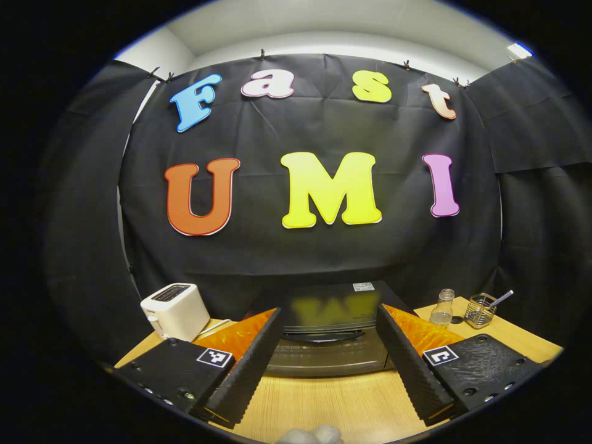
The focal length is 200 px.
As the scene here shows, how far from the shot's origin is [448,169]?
59.5 cm

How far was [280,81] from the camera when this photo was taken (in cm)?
66.8

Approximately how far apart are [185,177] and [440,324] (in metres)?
0.924

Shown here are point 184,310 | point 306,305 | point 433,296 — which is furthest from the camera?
point 433,296

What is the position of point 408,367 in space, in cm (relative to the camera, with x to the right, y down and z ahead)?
(5.0, 8.1, 5.8)

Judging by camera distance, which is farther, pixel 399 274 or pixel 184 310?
pixel 399 274

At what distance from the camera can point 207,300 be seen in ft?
2.007

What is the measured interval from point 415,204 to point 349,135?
378 mm

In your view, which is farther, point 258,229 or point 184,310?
point 258,229

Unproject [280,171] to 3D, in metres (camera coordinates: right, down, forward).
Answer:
(-0.056, -0.195, 0.650)

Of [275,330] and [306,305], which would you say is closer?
[275,330]

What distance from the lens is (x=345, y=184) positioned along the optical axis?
63.7 centimetres

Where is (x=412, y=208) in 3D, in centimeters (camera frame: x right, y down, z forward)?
(41.1, -6.0, 61.4)

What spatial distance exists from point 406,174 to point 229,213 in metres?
0.647

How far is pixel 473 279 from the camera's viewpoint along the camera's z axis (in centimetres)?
57.4

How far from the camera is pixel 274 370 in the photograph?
0.955ft

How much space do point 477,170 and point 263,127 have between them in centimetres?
96.0

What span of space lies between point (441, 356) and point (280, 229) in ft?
1.953

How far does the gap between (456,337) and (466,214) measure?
0.814 metres

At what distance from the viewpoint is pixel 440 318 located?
295 millimetres

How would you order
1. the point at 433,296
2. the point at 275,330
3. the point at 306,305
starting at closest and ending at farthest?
the point at 275,330
the point at 306,305
the point at 433,296

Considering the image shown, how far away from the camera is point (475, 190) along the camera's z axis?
585 millimetres

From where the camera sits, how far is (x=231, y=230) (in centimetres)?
63.4
